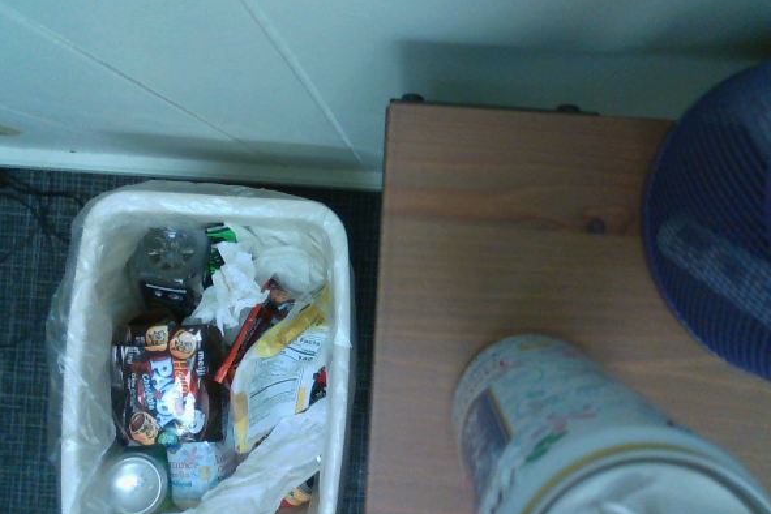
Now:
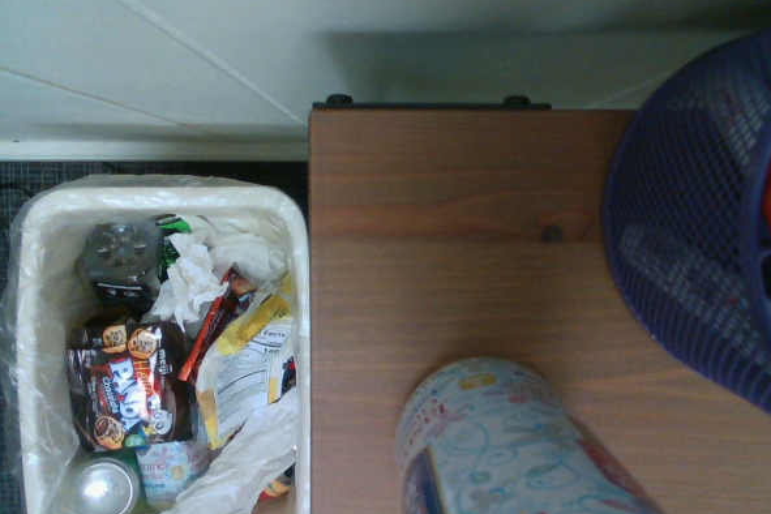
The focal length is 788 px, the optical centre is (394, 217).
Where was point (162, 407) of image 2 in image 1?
[196, 407]
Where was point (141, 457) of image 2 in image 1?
[171, 455]
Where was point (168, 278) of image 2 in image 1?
[212, 284]
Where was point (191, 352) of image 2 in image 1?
[227, 357]
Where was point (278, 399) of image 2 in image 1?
[305, 410]
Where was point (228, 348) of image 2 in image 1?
[267, 351]
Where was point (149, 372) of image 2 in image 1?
[187, 372]
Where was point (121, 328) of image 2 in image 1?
[164, 328]
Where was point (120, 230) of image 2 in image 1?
[171, 235]
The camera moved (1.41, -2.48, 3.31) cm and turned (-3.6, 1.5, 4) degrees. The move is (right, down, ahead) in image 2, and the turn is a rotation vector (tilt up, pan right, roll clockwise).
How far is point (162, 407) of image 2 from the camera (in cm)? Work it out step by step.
In image 1: (196, 407)
Lens distortion: small
Without the rotation = (196, 407) rotated by (3.6, -1.5, -4) degrees = (189, 370)
Disparity in y = 370 − 407 = -37 px
Pixels from centre = 370 − 217 = 153 px
Depth = (focal length × move down − pixels from centre × move ahead) ÷ disparity = (788 × (-2.48) − 153 × 3.31) ÷ (-37) = (-1954.24 − 506.43) ÷ (-37) = -2460.67 ÷ (-37) = 66.5 cm
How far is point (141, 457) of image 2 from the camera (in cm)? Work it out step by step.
In image 1: (171, 455)
Lens distortion: small
Without the rotation = (171, 455) rotated by (3.6, -1.5, -4) degrees = (168, 419)
Disparity in y = 419 − 457 = -38 px
Pixels from centre = 419 − 217 = 202 px
Depth = (focal length × move down − pixels from centre × move ahead) ÷ disparity = (788 × (-2.48) − 202 × 3.31) ÷ (-38) = (-1954.24 − 668.62) ÷ (-38) = -2622.86 ÷ (-38) = 69.0 cm
